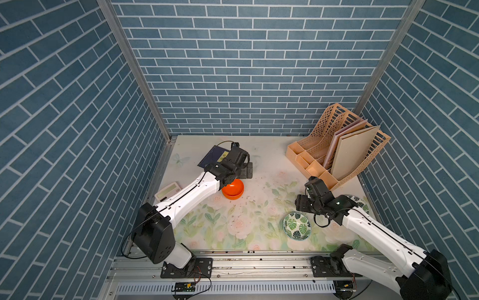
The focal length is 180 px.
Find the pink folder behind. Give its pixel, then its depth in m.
(328, 161), 0.939 m
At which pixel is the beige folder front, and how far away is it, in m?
(353, 148), 1.037 m
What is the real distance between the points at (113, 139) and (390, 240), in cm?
100.6
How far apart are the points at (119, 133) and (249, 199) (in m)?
0.667
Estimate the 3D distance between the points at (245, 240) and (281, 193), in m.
0.300
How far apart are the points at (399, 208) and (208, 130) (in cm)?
110.8
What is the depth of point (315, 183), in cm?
63.0
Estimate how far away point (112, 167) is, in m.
0.760
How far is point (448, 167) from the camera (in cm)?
61.5
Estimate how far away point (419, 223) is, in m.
0.715
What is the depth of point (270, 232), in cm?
85.4
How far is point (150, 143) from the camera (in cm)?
104.8
